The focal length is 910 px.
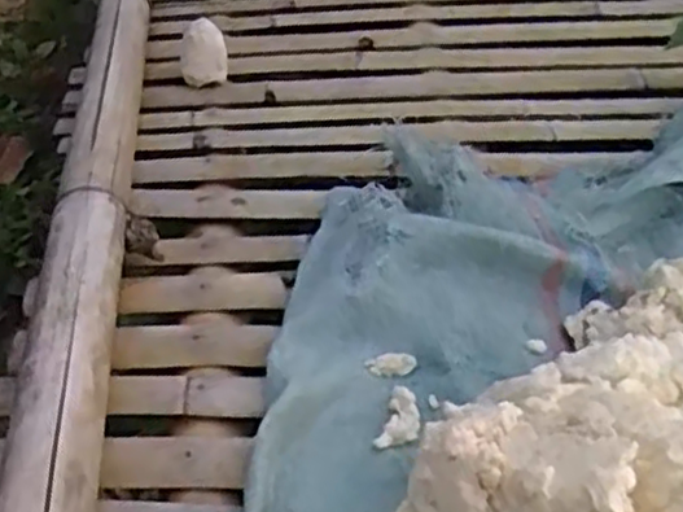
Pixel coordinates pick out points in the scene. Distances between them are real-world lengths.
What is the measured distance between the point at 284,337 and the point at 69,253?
20.4cm

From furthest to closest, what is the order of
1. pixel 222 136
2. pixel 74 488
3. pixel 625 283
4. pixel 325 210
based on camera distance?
pixel 222 136 → pixel 325 210 → pixel 625 283 → pixel 74 488

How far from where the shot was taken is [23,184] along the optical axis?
1808mm

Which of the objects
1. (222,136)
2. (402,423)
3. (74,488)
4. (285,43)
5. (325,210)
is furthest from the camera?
(285,43)

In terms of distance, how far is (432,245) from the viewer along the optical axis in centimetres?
81.1

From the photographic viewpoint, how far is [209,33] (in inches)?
44.85

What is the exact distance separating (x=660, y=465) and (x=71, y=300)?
0.453m

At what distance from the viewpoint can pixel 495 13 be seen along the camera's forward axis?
4.291 ft

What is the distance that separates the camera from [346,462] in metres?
0.722

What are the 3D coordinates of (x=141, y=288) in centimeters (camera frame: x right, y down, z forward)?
(-18.9, 3.1, 85.5)

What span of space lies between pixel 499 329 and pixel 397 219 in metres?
0.126

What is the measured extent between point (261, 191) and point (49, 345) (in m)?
0.355

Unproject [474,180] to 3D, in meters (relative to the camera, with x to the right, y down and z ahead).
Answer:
(0.125, -0.072, 0.884)

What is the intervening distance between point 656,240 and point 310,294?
33.8cm

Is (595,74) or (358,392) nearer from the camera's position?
(358,392)

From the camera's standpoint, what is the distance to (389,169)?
3.327 ft

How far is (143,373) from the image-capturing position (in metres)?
0.795

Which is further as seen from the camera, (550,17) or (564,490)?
(550,17)

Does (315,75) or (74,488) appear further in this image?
(315,75)

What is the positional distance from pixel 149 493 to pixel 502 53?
0.770m

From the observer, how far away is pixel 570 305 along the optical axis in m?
0.822

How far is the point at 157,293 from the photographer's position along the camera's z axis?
2.815ft

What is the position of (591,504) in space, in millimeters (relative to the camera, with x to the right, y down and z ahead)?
(126, 126, 501)
